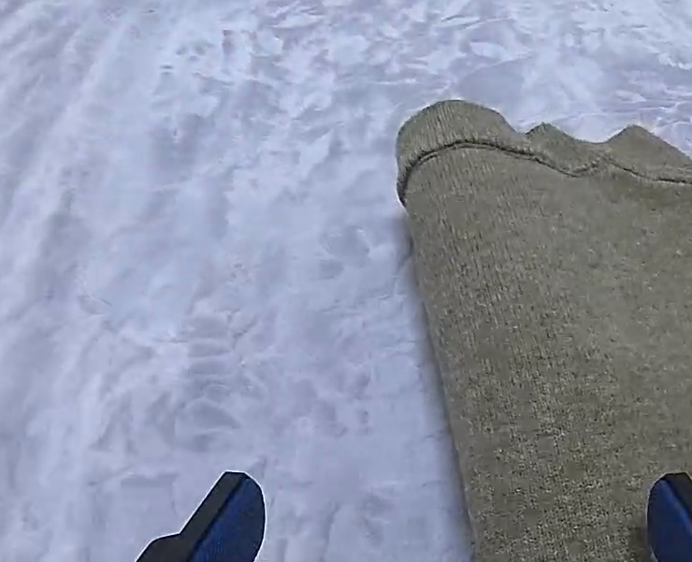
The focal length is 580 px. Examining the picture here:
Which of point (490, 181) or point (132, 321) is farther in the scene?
point (132, 321)

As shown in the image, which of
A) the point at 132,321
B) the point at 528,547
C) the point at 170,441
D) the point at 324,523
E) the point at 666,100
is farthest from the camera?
the point at 666,100

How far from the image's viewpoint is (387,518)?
0.180m

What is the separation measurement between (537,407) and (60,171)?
300mm

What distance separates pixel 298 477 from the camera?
19.4 cm

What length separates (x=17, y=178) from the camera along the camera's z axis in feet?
1.052

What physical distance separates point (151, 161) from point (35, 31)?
305 millimetres

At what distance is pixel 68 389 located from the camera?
0.230m

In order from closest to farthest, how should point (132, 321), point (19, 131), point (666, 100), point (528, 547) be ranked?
point (528, 547), point (132, 321), point (666, 100), point (19, 131)

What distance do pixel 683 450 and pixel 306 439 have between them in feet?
0.417

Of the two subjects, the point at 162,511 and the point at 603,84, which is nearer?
the point at 162,511

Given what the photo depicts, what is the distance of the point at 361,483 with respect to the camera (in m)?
0.188

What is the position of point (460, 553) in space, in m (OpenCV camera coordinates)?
(0.035, 0.088, 0.169)

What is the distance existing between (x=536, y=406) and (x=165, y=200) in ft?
0.714

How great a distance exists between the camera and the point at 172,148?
316mm

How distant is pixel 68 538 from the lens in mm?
190

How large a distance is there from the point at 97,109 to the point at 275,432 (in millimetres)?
260

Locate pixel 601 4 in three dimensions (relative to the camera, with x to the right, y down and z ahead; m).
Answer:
(0.176, -0.207, 0.356)

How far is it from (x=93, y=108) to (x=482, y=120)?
26.3 cm

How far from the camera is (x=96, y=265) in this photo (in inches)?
10.66

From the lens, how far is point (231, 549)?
9.9 centimetres

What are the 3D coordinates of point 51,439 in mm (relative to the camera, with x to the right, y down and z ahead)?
(-128, 63, 216)

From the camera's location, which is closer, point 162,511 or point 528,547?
point 528,547
